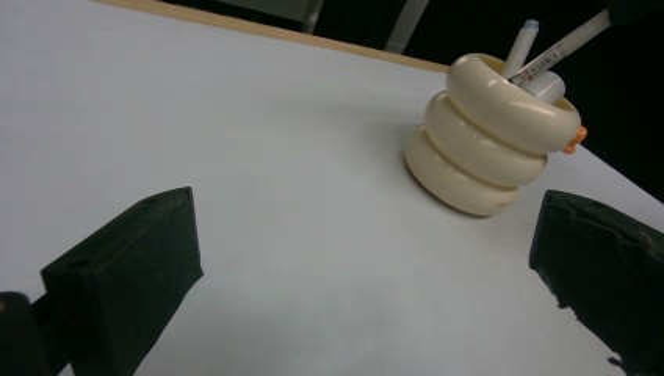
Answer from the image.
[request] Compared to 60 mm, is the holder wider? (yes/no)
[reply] Yes.
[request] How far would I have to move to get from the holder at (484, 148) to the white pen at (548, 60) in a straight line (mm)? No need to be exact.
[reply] 86 mm.
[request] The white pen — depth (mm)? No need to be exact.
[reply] 248 mm.
